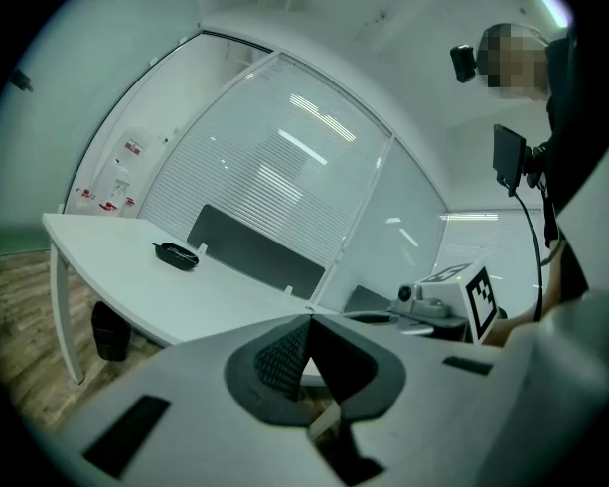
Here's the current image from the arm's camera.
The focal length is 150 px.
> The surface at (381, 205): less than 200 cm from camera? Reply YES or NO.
YES.
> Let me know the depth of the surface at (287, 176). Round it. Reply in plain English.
The surface at (287, 176) lies at roughly 82 cm from the camera.
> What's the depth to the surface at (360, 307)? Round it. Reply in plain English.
In this image, the depth of the surface at (360, 307) is roughly 102 cm.
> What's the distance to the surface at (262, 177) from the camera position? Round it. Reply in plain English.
The z-distance from the camera to the surface at (262, 177) is 78 cm.
